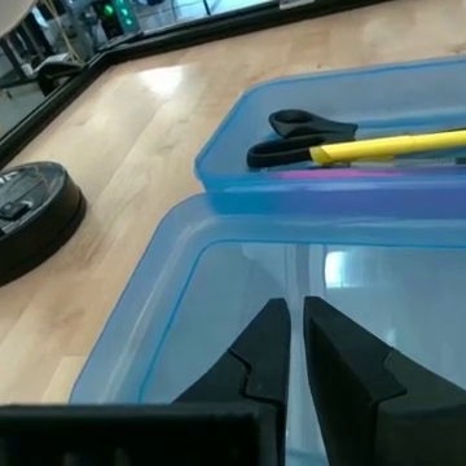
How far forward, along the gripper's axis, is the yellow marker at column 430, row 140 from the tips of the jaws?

18.3 cm

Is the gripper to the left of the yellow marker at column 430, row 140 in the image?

yes

